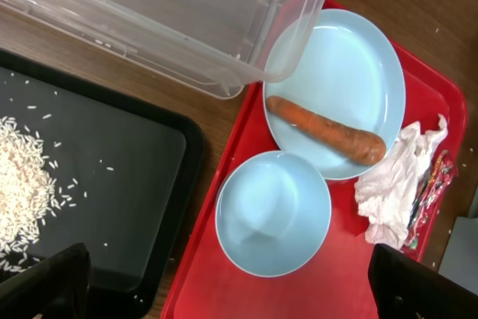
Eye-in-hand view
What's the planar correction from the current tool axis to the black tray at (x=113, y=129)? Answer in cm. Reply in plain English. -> The gripper should go 11.0 centimeters left and 2.8 centimeters down.
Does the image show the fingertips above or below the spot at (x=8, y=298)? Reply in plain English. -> In the image, the fingertips are above the spot at (x=8, y=298).
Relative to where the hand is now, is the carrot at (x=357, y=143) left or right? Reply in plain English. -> My answer: right.
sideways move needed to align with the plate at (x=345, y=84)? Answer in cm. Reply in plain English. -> Close to 13.1 centimeters right.
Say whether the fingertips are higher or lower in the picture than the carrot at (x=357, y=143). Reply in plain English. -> The fingertips are lower in the picture.
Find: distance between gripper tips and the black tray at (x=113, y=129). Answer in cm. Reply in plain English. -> I estimate 21.9 centimeters.
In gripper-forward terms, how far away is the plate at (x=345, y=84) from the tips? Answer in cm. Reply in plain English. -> Something like 27.6 centimeters.
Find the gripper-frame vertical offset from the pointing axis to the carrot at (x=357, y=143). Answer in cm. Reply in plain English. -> The up/down move of the end effector in its own frame that lines it up with the carrot at (x=357, y=143) is 5.7 centimeters down.
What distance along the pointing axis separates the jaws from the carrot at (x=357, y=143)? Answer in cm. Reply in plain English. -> Roughly 21.8 centimeters.
